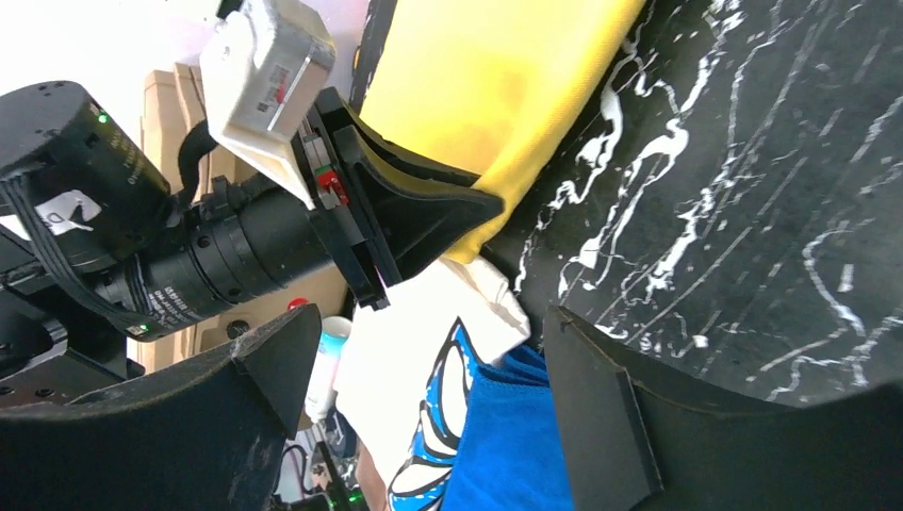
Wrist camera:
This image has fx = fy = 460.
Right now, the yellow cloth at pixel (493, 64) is 0.24 m from the gripper tips.
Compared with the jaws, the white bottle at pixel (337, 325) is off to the left.
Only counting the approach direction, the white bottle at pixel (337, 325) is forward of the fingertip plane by 0.21 m.
